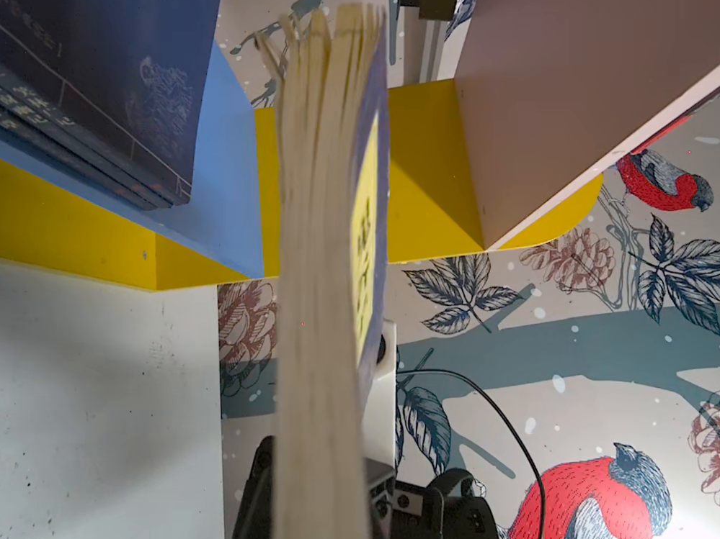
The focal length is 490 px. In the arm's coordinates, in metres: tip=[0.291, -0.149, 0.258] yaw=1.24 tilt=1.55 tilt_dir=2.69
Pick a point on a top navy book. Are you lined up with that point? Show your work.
Top navy book: at (68, 11)
Going straight down, the gripper lands: left of the picture
Gap right in the picture ≈ -0.069 m (measured parallel to the ground, though from here the point appears right of the landing spot)
Gap up in the picture ≈ 0.127 m
Picture right, in the arm's axes = (cos(yaw), sin(yaw)) = (cos(1.24), sin(1.24)) = (0.325, 0.946)
Picture up, in the arm's axes = (-sin(yaw), cos(yaw)) = (-0.946, 0.325)
Move = gap right × picture right + gap up × picture up = -0.069 × (0.325, 0.946) + 0.127 × (-0.946, 0.325) = (-0.143, -0.024) m
Target = tip + move = (0.291, -0.149) + (-0.143, -0.024) = (0.148, -0.173) m
Distance to move = √((-0.143)² + (-0.024)²) = 0.145 m
Lined up (within 0.02 m)? 0.145 ≥ 0.02, so no
